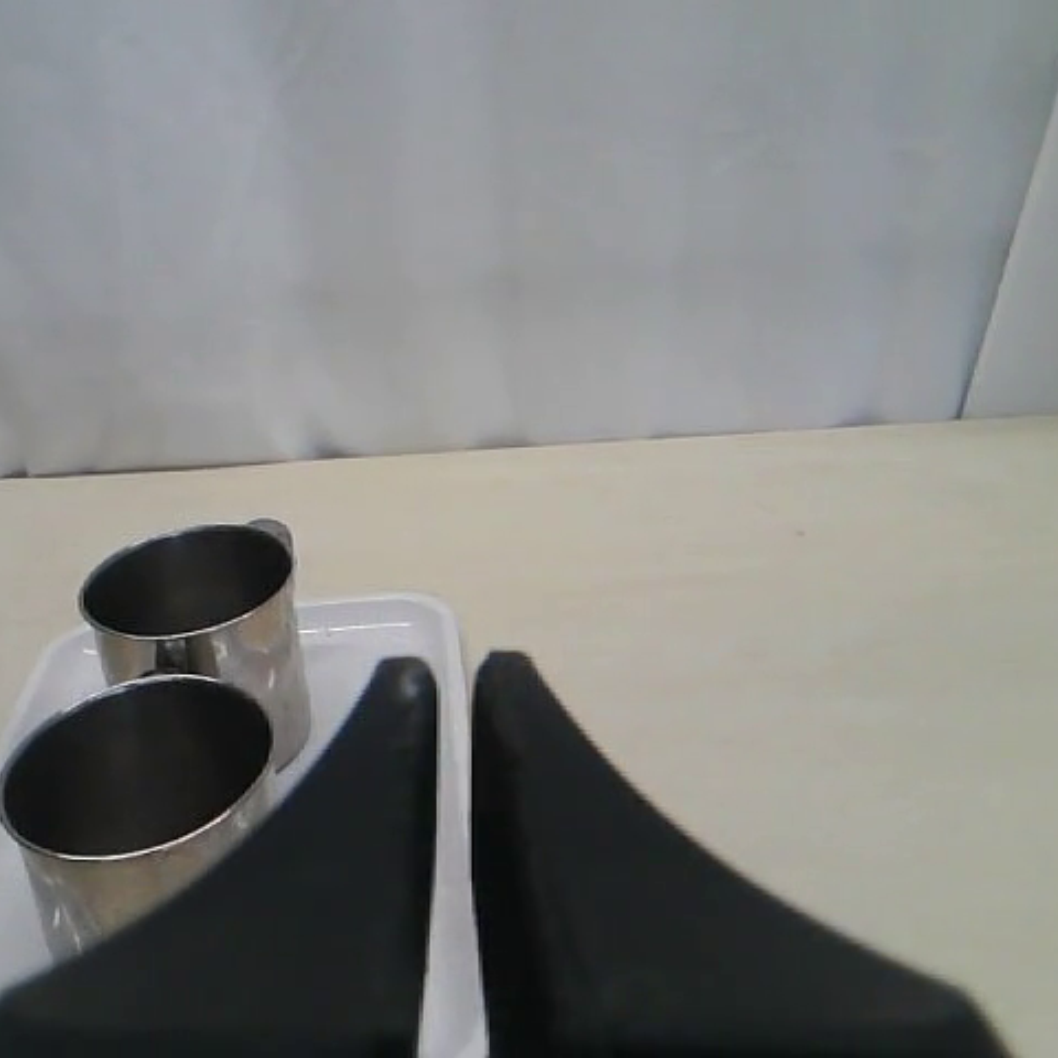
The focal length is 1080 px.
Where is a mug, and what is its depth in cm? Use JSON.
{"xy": [137, 787], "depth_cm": 38.2}
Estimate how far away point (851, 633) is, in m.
0.509
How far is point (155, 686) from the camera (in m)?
0.376
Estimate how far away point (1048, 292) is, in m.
0.666
